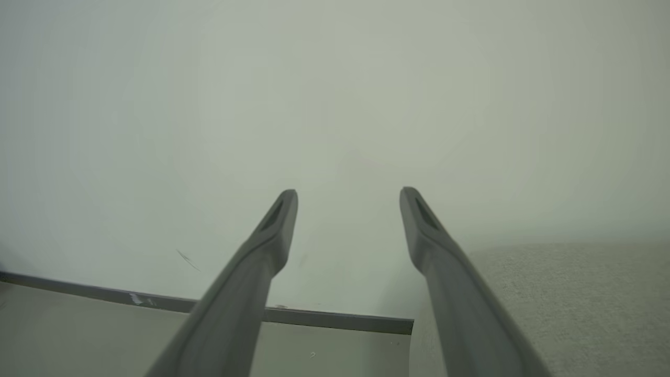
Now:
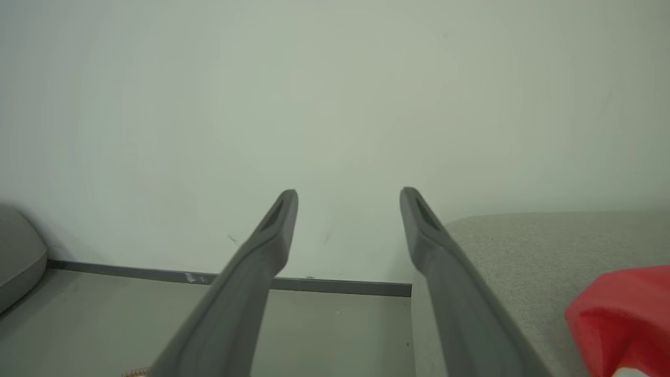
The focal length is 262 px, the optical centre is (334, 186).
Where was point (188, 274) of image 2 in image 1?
[134, 295]
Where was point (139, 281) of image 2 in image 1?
[77, 300]
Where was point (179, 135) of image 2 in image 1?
[112, 120]
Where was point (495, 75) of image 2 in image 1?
[545, 50]
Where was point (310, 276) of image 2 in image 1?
[282, 305]
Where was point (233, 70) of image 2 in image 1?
[178, 30]
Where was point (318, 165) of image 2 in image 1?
[294, 167]
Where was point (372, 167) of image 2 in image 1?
[365, 173]
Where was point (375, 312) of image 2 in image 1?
[361, 353]
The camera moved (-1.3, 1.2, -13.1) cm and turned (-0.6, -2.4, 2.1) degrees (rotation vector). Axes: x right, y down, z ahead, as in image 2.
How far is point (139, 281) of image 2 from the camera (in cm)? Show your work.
In image 1: (77, 300)
Lens distortion: too large to triangulate
Depth ≈ 81.8 cm
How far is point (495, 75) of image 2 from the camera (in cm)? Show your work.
In image 1: (545, 50)
Lens distortion: small
Without the rotation = (545, 50) rotated by (0.6, 2.4, -2.1) degrees = (560, 33)
Parallax in x = 560 − 495 = 65 px
Pixels from centre = 560 − 334 = 226 px
Depth = (focal length × move right − pixels from centre × move ahead) ÷ parallax = (262 × (-1.3) − 226 × (-13.1)) ÷ 65 = (-340.6 − (-2960.6)) ÷ 65 = 2620 ÷ 65 = 40.3 cm
